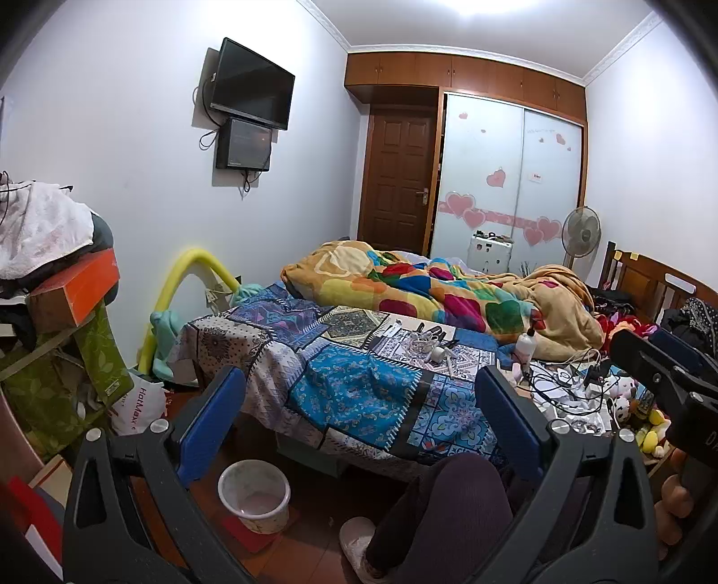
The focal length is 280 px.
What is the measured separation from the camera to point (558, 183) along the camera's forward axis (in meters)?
2.008

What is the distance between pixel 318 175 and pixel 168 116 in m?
1.628

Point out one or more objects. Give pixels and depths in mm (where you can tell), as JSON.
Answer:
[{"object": "bed", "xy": [359, 382], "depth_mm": 603}, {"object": "crumpled multicoloured blanket", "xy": [431, 288], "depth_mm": 1013}, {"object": "pale bin", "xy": [254, 494], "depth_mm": 609}, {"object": "reddish floor", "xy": [314, 544]}]

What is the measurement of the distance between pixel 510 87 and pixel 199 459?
3.078 meters

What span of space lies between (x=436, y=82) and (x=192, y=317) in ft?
9.326

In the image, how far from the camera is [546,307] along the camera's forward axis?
2.944 feet

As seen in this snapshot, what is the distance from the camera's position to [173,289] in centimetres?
111.6

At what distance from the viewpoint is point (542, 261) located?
7.432 feet

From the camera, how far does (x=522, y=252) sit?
2.311 m

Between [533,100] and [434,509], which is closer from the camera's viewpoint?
[434,509]

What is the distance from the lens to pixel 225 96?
102.1cm

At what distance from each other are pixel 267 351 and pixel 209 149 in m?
1.188

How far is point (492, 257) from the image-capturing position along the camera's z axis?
2.066 m

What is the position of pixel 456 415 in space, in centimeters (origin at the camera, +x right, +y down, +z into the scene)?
(21.1, 27.3, 52.9)

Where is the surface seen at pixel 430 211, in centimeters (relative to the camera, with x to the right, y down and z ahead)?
(67.5, -74.6, 249.5)

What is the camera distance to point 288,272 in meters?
1.120

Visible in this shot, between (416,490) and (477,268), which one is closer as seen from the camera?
(416,490)

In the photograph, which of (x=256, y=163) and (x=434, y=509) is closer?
(x=434, y=509)
